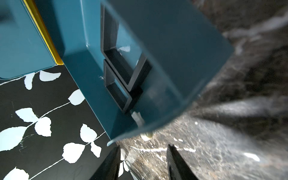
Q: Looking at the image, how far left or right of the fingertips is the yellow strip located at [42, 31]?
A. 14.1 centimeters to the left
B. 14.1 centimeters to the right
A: A
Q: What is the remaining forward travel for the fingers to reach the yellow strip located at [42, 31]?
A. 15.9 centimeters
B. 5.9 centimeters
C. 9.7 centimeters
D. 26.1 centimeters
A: C
